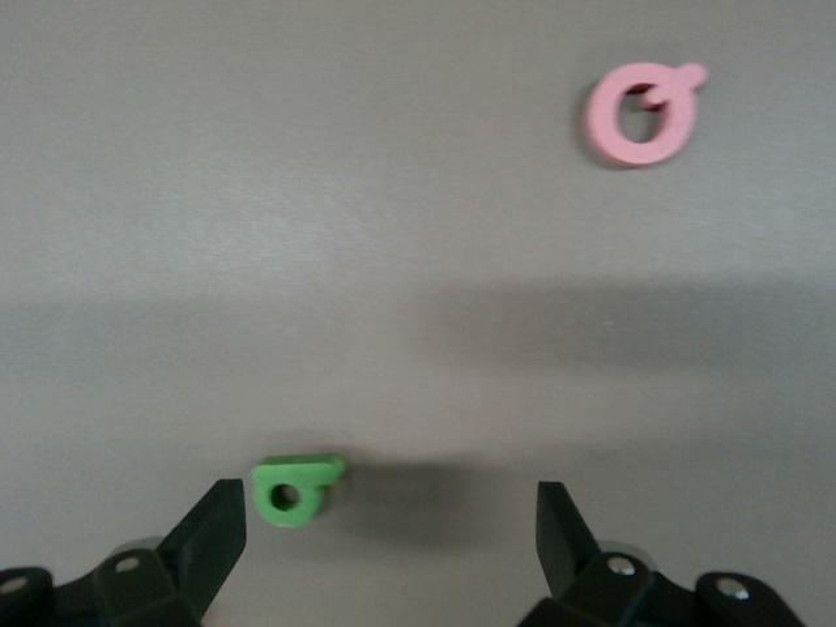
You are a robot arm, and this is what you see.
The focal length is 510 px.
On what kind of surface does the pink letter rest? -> A plain grey surface.
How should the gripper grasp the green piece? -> Close the jaws gently on its outer sides.
How much does the wrist need to advance for the fingertips to be even with the green letter near (297, 487)? Measure in cm. Format: JSON -> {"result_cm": 2.0}
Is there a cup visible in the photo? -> No, there is not.
